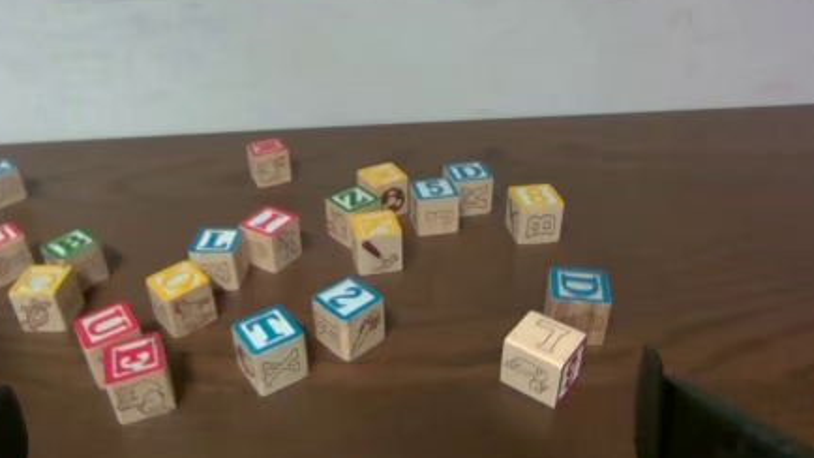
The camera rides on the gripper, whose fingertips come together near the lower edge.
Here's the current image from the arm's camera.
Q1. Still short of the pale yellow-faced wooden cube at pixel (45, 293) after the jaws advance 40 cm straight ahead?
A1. No.

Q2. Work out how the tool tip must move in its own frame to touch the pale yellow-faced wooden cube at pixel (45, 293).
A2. Left by 17.0 cm, then down by 12.1 cm, then forward by 24.0 cm.

